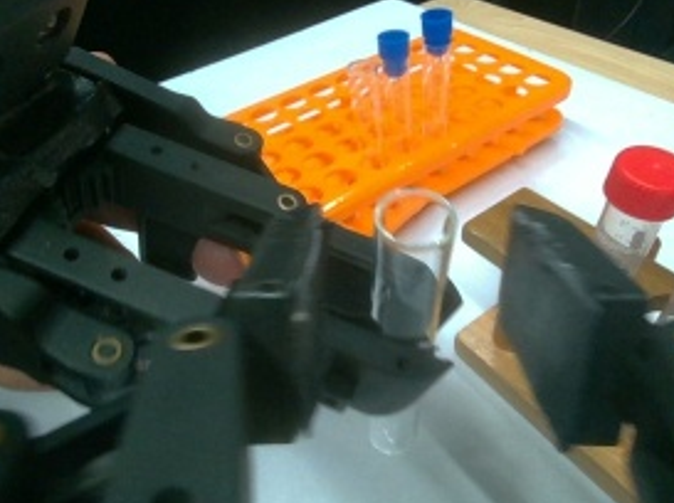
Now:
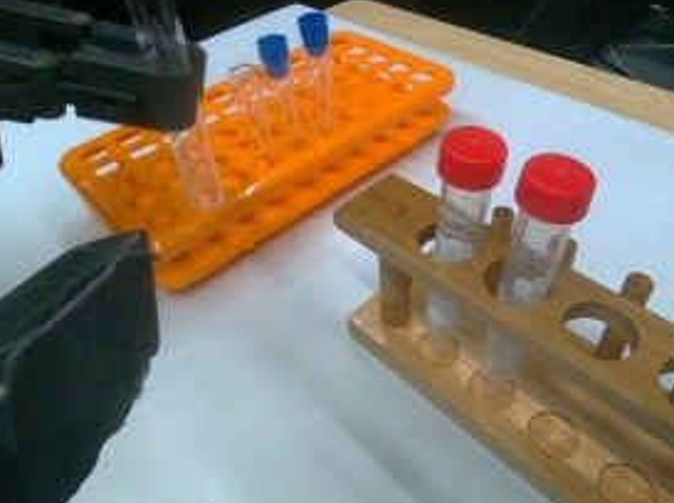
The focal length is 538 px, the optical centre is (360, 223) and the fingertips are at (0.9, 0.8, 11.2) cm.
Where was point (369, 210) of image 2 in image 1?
[501, 227]
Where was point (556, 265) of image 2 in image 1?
out of view
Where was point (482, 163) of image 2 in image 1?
[664, 190]
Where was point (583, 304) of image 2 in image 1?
out of view
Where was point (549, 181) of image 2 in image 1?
out of view
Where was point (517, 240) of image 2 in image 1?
out of view
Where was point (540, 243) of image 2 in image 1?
out of view
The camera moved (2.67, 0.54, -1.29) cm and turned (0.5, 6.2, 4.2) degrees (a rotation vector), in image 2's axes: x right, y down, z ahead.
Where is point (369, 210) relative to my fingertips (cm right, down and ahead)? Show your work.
Match in image 1: (501, 227)
Lens distortion: small
With the camera's turn undone = (501, 227) rotated by (-0.5, -6.2, -4.2) degrees = (440, 224)
Parallax in x = 440 - 369 = 71 px
Pixels from centre = 440 - 360 = 80 px
Depth = (focal length · move right - pixels from centre · move ahead) / parallax = (538 · 2.67 - 80 · (-1.29)) / 71 = (1436.46 - (-103.2)) / 71 = 1539.66 / 71 = 21.7 cm
Right of the camera = (x - centre x) · depth / focal length = (369 - 360) · 21.7 / 538 = 0.4 cm
Down from the camera = (y - centre y) · depth / focal length = (210 - 223) · 21.7 / 538 = -0.5 cm
From the fingertips = (right, down, depth) - fingertips = (0.4, -0.5, 21.7) - (0.9, 0.8, 11.2) = (-0.5, -1.3, 10.5) cm
Between the fingers? no
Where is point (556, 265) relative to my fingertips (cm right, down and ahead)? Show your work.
Match in image 1: out of view, so can't triangulate
Depth ≈ 16.9 cm
Right of the camera = (x - centre x) · depth / focal length = (556 - 360) · 16.9 / 538 = 6.2 cm
Down from the camera = (y - centre y) · depth / focal length = (265 - 223) · 16.9 / 538 = 1.3 cm
From the fingertips = (right, down, depth) - fingertips = (6.2, 1.3, 16.9) - (0.9, 0.8, 11.2) = (5.3, 0.5, 5.7) cm
Between the fingers? no
